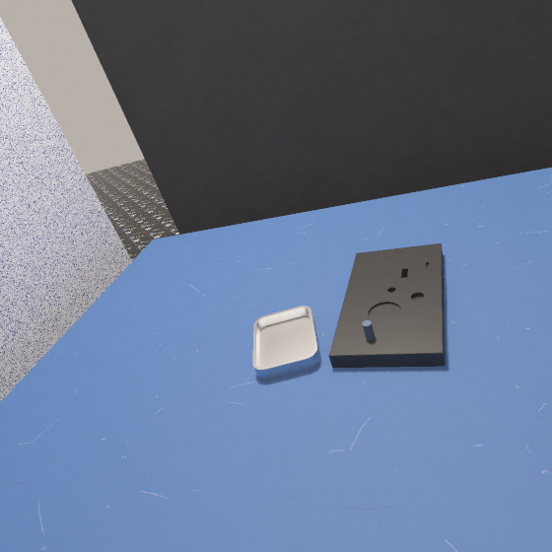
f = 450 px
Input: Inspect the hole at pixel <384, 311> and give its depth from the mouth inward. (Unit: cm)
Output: 0.3 cm
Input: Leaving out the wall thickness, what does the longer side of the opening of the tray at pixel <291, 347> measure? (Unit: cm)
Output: 9.4 cm
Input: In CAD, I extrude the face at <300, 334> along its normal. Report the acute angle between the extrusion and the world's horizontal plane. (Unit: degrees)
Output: 90 deg
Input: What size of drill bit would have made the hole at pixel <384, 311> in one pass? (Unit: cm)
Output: 3.7 cm
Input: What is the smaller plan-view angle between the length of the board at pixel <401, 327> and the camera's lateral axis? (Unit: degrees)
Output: 73 deg
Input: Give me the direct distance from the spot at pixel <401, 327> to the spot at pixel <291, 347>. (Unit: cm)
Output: 13.1 cm
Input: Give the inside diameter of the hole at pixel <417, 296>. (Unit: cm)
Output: 1.5 cm
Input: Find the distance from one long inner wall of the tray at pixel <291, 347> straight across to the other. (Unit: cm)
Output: 6.8 cm
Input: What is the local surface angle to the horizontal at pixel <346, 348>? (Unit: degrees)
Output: 0 deg
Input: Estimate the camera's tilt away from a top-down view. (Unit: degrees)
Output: 61 deg
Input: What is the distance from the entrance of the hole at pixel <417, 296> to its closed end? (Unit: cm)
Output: 0.6 cm
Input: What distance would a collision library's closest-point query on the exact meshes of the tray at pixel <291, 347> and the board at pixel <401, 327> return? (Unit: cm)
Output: 1.5 cm
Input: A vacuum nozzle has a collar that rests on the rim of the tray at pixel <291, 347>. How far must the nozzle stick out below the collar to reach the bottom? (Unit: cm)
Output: 1.3 cm
